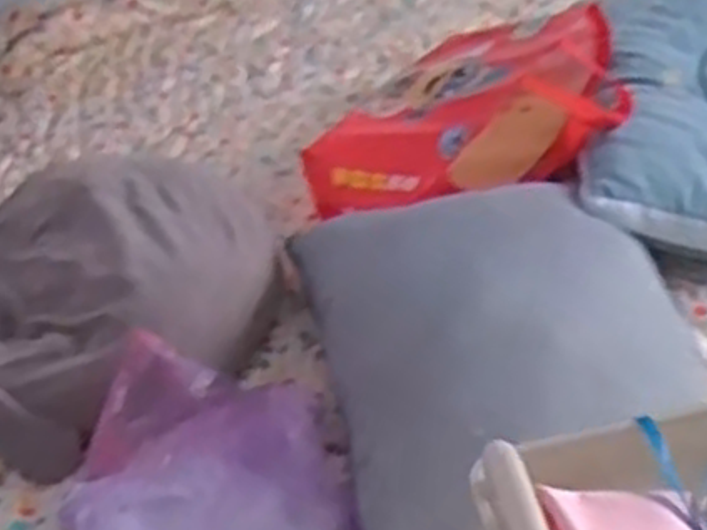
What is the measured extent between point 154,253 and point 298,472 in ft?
1.154

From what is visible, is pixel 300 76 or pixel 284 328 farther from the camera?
pixel 300 76

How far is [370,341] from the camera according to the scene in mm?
1120

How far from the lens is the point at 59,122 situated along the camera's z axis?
5.960 feet

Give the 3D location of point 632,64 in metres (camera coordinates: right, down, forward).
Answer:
(0.391, -0.281, 1.620)

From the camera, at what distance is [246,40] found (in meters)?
1.950

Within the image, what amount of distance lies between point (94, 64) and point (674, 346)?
1192 mm

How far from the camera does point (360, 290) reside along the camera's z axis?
118.3 centimetres

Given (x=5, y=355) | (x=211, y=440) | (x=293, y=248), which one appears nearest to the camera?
(x=211, y=440)

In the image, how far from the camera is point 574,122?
1.440 metres

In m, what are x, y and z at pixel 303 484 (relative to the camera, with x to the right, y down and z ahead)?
(-0.045, 0.195, 1.037)

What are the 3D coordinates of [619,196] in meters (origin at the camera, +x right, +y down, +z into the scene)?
(0.297, -0.077, 1.291)

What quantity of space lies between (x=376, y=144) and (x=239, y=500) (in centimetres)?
58.6

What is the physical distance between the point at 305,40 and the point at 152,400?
0.919 m

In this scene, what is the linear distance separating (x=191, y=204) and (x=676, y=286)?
55.7 cm

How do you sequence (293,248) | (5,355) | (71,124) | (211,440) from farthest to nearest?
(71,124)
(293,248)
(5,355)
(211,440)

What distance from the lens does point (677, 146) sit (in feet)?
4.480

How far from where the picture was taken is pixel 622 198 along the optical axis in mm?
1289

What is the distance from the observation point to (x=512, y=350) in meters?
1.062

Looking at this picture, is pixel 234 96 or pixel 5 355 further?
pixel 234 96

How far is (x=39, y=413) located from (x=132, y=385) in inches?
4.95

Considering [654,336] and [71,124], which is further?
[71,124]

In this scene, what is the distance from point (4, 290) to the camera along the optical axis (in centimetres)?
128.7
